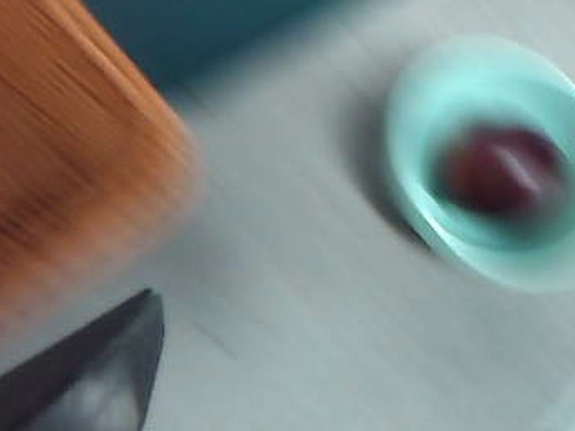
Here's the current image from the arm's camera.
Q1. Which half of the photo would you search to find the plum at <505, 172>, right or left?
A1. right

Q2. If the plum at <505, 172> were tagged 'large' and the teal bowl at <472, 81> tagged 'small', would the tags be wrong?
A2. yes

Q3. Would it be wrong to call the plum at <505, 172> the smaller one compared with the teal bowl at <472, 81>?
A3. no

